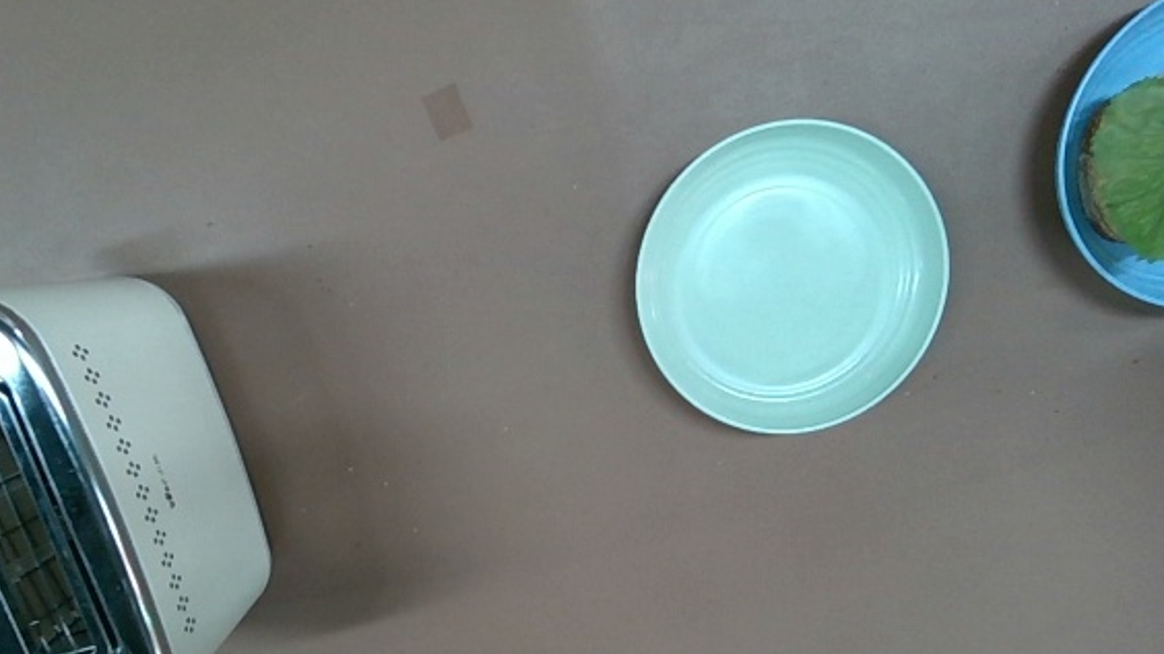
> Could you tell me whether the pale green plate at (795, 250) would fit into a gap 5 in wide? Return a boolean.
false
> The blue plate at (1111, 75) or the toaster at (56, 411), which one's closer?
toaster
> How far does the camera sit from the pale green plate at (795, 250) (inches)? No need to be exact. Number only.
21
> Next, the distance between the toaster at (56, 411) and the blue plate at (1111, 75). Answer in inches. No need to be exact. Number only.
25
